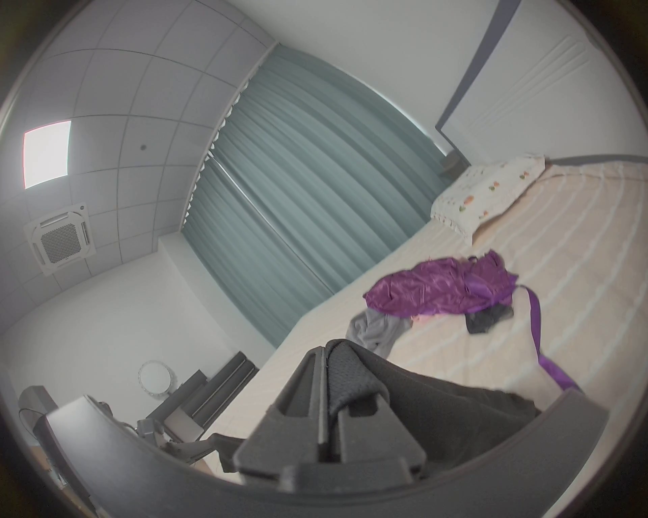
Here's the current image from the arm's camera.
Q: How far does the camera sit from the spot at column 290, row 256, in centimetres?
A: 197.3 centimetres
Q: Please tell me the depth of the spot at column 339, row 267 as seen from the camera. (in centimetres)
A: 180.4 centimetres
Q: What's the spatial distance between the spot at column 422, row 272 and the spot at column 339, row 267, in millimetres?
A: 1372 millimetres
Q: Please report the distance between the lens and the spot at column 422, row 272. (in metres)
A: 0.437 metres
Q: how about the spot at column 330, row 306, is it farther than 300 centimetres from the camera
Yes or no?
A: No
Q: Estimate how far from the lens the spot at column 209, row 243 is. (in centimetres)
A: 246.2 centimetres
